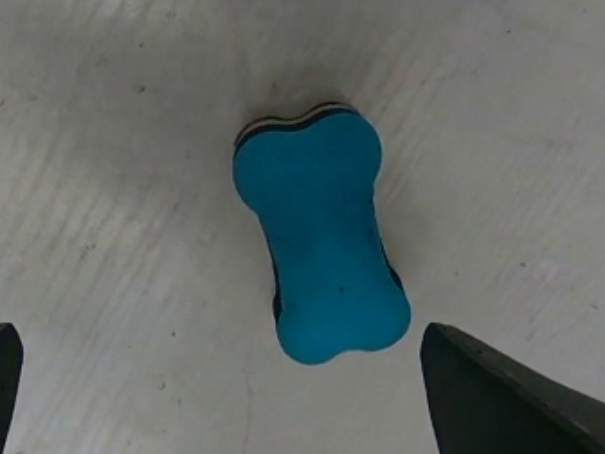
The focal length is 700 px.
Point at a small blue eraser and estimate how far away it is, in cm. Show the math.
Position in the image: (303, 172)
Edge pixels: (298, 119), (350, 349)
Apparent size = √((350 - 298)² + (349 - 119)²) = 236 px
Real size ≈ 7.0 cm
Depth = focal length · real size / apparent size = 700 · 7.0 / 236 = 20.8 cm
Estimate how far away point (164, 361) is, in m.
0.240
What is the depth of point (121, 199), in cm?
21.7
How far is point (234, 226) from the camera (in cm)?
22.1
